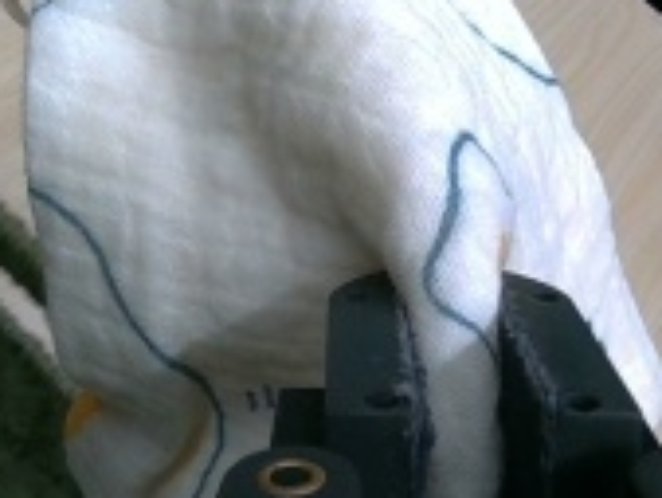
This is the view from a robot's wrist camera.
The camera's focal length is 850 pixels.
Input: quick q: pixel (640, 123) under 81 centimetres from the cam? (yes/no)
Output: Yes.
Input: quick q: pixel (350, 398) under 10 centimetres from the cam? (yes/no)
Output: Yes.
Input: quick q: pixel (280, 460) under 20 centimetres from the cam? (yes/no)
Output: Yes.
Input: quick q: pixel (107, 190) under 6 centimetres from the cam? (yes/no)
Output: No.
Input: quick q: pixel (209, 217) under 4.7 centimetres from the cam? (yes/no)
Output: No.
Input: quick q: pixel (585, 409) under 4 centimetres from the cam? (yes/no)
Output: No.
